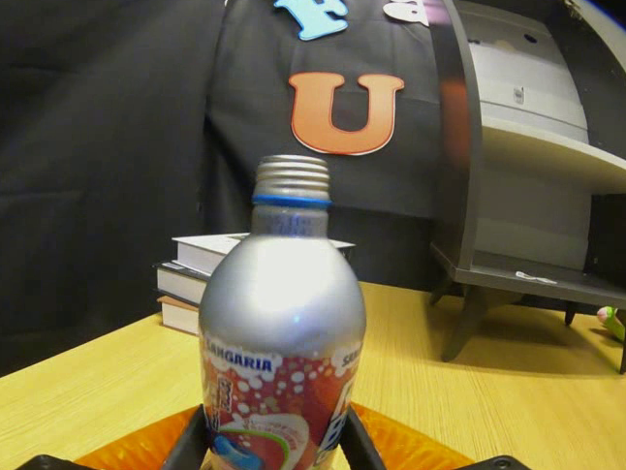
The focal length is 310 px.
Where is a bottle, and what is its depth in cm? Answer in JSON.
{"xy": [282, 307], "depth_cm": 8.6}
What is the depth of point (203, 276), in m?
0.355
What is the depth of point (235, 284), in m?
0.092
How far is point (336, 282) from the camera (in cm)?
9.4
